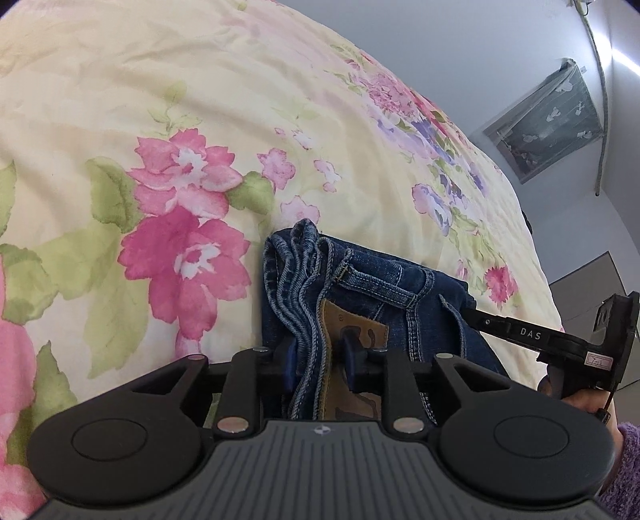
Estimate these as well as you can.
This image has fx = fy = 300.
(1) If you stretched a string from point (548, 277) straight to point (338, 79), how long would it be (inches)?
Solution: roughly 121.1 inches
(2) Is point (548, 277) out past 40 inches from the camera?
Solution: yes
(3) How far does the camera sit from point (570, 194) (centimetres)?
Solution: Point (570, 194) sits about 219.1 centimetres away.
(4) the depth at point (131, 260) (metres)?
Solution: The camera is 0.109 metres from point (131, 260).
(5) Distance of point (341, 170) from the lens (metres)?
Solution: About 0.240 metres from the camera.
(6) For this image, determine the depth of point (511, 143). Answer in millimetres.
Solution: I'd estimate 1852 millimetres.
